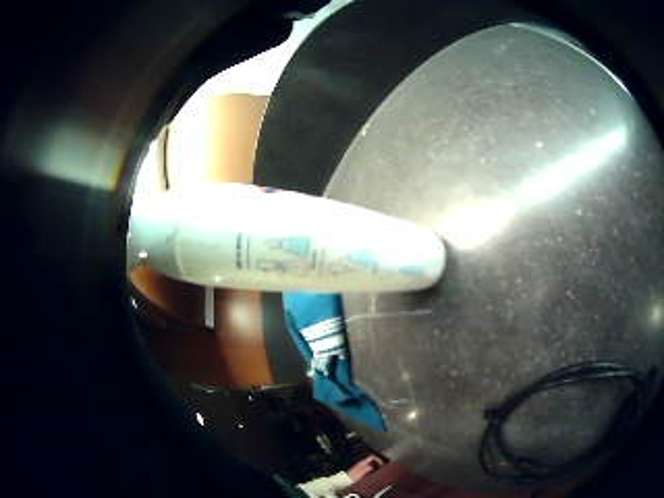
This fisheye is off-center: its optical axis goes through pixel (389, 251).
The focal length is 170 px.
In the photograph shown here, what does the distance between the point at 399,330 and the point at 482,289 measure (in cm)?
9.0

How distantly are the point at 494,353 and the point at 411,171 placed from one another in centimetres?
16.7

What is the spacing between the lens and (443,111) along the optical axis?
0.417 feet

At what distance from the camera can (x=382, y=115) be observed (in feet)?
0.731

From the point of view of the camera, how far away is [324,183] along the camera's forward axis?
0.398 metres

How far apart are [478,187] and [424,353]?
0.441 ft

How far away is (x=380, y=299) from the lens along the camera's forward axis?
0.178 meters

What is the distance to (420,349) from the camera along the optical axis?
5.01 inches

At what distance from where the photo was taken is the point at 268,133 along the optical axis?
231mm

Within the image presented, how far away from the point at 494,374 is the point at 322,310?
23.9 cm

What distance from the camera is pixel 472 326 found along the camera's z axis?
0.314ft

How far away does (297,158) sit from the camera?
12.19 inches

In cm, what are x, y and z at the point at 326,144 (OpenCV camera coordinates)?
(-13.2, -22.7, 29.9)

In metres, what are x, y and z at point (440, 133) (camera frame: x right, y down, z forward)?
(0.048, -0.109, 0.128)

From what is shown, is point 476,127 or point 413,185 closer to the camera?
point 476,127

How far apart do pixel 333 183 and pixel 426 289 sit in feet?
1.160

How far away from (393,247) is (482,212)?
6.4 centimetres

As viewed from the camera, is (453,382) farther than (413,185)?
No

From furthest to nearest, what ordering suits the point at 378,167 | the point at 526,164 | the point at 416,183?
the point at 378,167, the point at 416,183, the point at 526,164

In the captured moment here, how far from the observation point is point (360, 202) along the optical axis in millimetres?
239

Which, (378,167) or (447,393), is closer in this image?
(447,393)

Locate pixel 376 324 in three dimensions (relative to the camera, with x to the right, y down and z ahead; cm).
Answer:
(-1.4, 8.3, 18.1)

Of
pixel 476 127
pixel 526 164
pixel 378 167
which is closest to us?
pixel 526 164
